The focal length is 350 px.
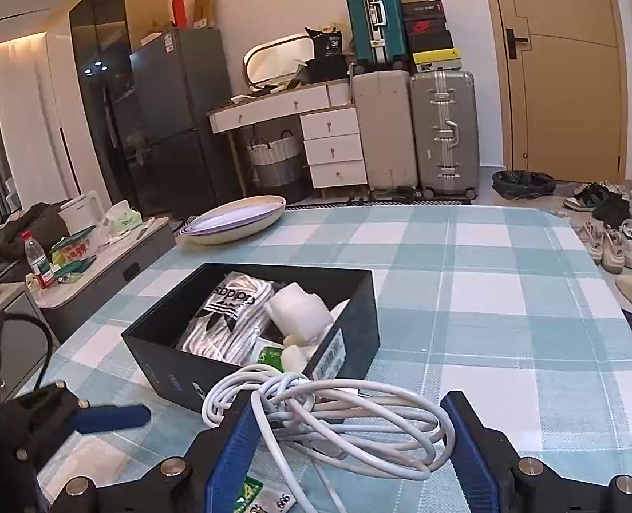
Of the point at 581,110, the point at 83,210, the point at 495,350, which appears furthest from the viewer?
the point at 581,110

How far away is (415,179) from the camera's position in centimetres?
194.0

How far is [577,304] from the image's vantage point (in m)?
0.28

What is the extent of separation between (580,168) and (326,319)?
253.7cm

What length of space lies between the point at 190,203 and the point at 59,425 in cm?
255.3

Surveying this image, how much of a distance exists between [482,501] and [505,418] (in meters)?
0.17

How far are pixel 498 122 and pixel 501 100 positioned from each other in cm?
15.6

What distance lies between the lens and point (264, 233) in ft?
1.96

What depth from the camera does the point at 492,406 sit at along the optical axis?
0.682 feet

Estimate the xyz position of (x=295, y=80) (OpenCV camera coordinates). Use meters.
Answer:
(-0.146, -1.065, 1.934)

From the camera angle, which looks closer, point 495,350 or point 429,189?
point 495,350

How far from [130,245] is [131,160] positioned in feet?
6.53

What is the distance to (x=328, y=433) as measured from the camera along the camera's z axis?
9.7 cm

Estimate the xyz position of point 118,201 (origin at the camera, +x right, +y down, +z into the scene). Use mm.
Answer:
(-1886, -592, 2968)

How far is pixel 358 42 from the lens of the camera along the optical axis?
67.24 inches

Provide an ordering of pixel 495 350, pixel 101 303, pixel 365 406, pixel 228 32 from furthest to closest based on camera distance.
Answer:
pixel 228 32, pixel 101 303, pixel 495 350, pixel 365 406

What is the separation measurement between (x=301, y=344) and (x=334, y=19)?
97.44 inches

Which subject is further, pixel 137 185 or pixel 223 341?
pixel 137 185

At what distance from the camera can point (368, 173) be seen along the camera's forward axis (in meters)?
2.03

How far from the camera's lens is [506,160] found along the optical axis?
208.6cm

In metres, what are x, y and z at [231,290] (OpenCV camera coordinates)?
(-0.072, 0.027, 0.295)

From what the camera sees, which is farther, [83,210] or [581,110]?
[581,110]

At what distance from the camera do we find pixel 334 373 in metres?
0.21
